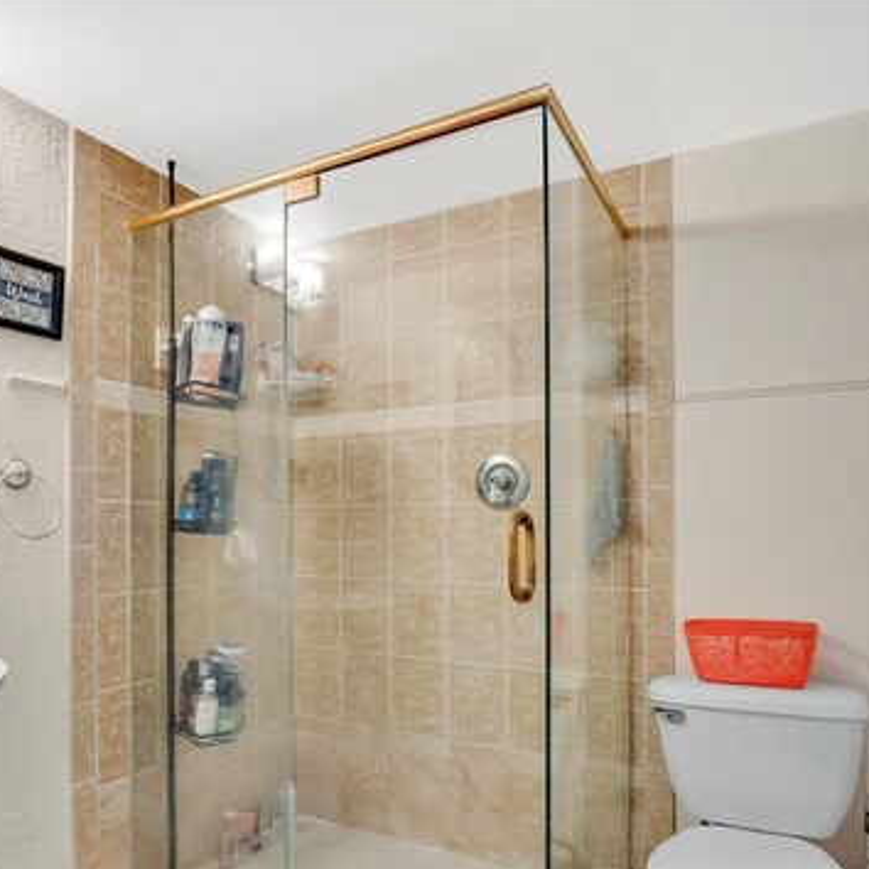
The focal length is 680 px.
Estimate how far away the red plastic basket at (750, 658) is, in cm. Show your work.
Edges: (684, 645), (817, 651)
Actual size ≈ 33.6 cm
Size in the image = sqrt((817 - 684)^2 + (651 - 645)^2) = 133 px
Distance = focal length * actual size / size in the image = 680 * 33.6 / 133 = 171.8 cm
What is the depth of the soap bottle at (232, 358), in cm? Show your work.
Edges: (239, 322), (230, 396)
Actual size ≈ 21.9 cm
Size in the image = sqrt((239 - 230)^2 + (396 - 322)^2) = 75 px
Distance = focal length * actual size / size in the image = 680 * 21.9 / 75 = 198.6 cm
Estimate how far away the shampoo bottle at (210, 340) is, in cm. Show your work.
Edges: (212, 304), (204, 386)
Actual size ≈ 23.9 cm
Size in the image = sqrt((212 - 204)^2 + (386 - 304)^2) = 82 px
Distance = focal length * actual size / size in the image = 680 * 23.9 / 82 = 198.2 cm
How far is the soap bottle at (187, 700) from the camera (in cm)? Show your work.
Edges: (192, 658), (183, 733)
Actual size ≈ 22.4 cm
Size in the image = sqrt((192 - 183)^2 + (733 - 658)^2) = 76 px
Distance = focal length * actual size / size in the image = 680 * 22.4 / 76 = 200.4 cm
